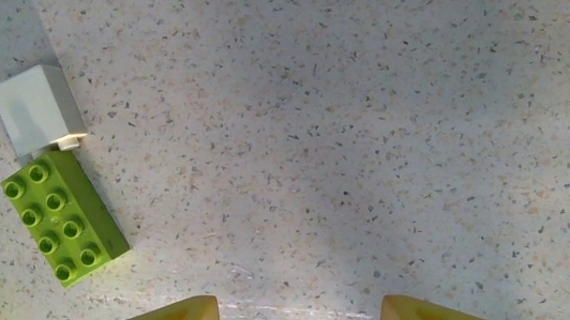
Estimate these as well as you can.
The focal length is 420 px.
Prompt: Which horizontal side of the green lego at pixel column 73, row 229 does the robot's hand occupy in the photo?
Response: right

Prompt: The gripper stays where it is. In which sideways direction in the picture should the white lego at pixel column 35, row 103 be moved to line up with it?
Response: right

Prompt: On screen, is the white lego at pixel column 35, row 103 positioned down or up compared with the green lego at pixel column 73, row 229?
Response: up

